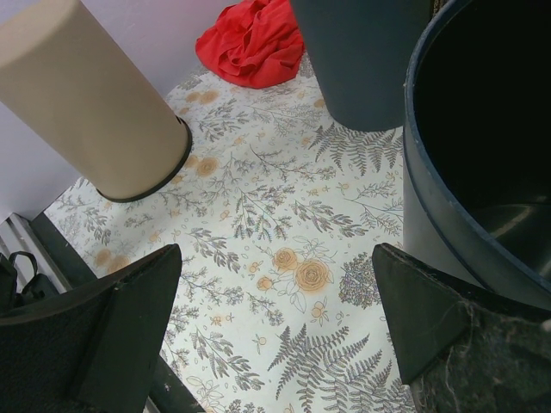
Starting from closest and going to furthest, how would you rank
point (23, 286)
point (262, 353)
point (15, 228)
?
point (262, 353)
point (23, 286)
point (15, 228)

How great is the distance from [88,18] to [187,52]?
371 mm

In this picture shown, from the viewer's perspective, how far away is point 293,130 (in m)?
0.525

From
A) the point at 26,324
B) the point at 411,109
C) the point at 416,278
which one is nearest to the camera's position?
the point at 26,324

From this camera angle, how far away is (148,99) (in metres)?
0.495

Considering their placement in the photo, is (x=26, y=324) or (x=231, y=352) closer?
(x=26, y=324)

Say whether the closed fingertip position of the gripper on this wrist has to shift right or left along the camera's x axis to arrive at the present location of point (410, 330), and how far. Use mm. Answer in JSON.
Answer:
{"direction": "right", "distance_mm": 44}

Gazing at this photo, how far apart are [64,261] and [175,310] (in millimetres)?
250

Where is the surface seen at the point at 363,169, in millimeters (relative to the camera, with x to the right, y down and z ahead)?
(112, -53, 444)

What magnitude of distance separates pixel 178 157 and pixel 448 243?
1.637ft

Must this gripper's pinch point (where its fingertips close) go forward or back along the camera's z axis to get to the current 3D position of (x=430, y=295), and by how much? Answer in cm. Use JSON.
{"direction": "back", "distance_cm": 5.5}

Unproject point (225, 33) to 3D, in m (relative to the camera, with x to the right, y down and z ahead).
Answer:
(-0.109, -0.359, 0.679)

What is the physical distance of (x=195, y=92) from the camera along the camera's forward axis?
670 mm

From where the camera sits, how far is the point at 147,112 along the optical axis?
1.623 ft

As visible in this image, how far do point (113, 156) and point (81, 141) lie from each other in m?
0.045

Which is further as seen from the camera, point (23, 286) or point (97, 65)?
point (23, 286)

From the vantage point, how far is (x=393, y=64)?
37.9 centimetres

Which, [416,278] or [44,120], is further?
[44,120]

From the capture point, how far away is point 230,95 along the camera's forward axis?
629mm

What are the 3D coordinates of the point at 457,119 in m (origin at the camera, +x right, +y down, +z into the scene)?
(0.114, -0.058, 0.214)

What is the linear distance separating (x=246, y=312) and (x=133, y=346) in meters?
0.298

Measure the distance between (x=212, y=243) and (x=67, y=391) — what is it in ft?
1.272

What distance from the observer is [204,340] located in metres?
0.388

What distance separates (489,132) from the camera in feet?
0.787

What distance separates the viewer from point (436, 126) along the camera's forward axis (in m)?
0.200

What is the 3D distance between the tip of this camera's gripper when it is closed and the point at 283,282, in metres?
0.254

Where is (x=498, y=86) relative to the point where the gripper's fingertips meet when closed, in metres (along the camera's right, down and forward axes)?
(0.139, -0.097, 0.061)
